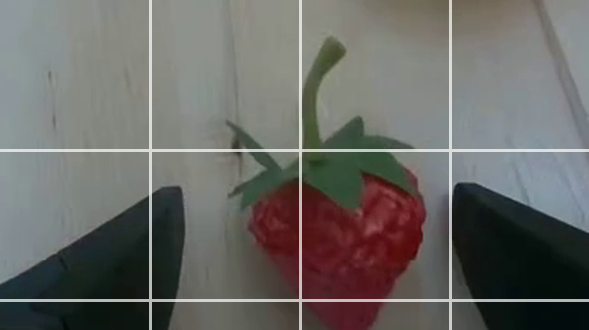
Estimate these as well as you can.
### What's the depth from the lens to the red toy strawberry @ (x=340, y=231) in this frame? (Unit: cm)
9.0 centimeters

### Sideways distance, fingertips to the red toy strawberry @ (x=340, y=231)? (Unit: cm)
right 0.2 centimeters

